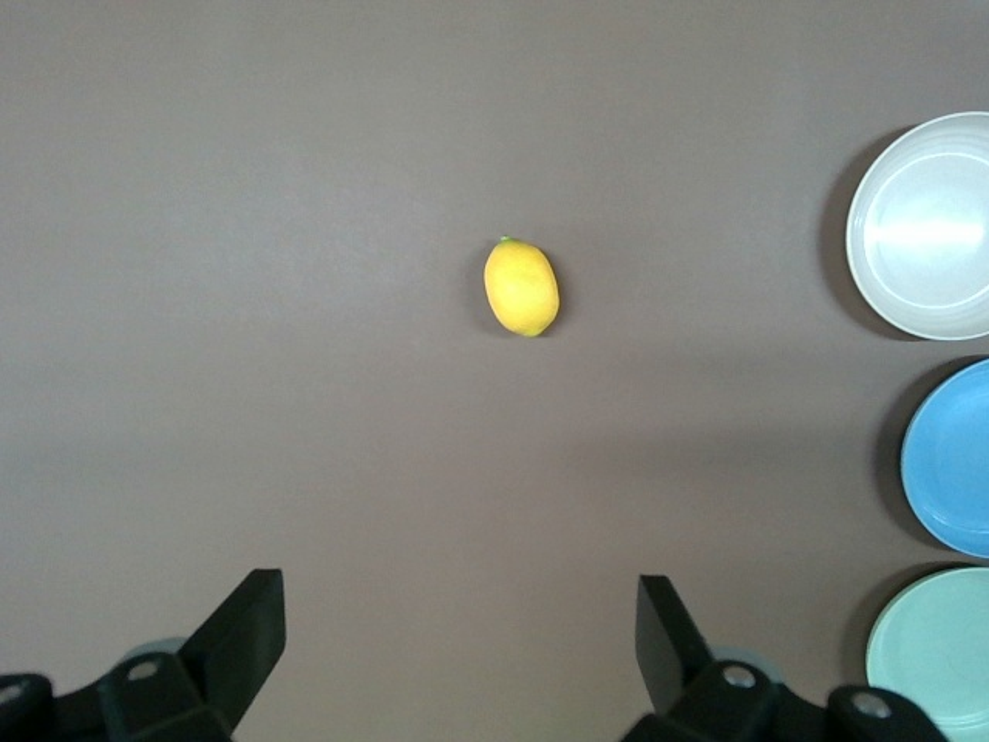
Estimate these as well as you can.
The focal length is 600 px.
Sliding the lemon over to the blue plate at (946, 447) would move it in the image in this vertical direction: down.
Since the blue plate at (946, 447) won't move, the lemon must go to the right in the image to meet it.
